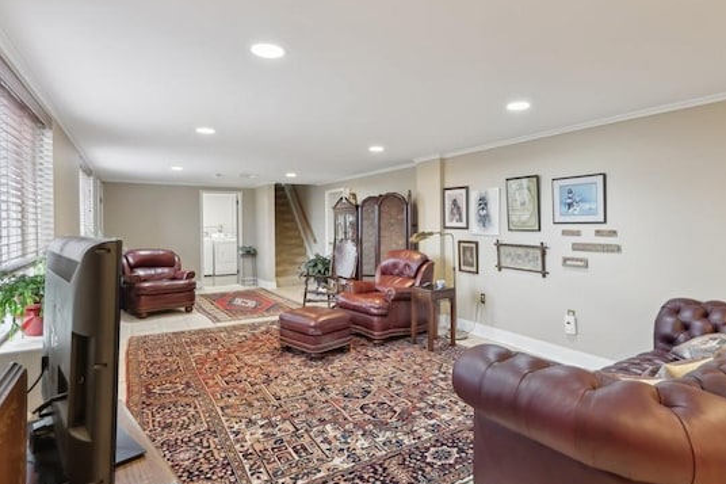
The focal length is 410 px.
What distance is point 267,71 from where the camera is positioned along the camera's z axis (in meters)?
2.40

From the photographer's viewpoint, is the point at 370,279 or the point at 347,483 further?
the point at 370,279

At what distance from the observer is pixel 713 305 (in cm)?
266

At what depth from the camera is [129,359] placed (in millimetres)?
4128

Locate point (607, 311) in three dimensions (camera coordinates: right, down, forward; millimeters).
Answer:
(2163, 608, 3466)

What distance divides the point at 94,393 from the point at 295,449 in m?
1.77

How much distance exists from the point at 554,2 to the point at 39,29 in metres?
2.31

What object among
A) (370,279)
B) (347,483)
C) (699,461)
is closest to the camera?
(699,461)

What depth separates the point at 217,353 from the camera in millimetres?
4282

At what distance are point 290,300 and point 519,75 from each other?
227 inches

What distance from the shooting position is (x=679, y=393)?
4.01ft

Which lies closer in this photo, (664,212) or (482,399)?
(482,399)

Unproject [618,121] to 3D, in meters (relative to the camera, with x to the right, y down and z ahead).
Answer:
(2.20, -1.04, 3.32)

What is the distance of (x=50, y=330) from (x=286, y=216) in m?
8.36

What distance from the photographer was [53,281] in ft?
3.90

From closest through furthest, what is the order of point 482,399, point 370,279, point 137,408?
point 482,399 < point 137,408 < point 370,279

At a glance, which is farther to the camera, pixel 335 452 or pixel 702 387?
pixel 335 452

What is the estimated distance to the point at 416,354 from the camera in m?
4.13

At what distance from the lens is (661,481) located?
1146mm

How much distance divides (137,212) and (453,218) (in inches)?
260

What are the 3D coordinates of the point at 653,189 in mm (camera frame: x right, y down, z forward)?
(2348, -428, 3114)

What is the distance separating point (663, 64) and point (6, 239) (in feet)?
12.8

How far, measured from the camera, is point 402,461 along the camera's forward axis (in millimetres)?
2259
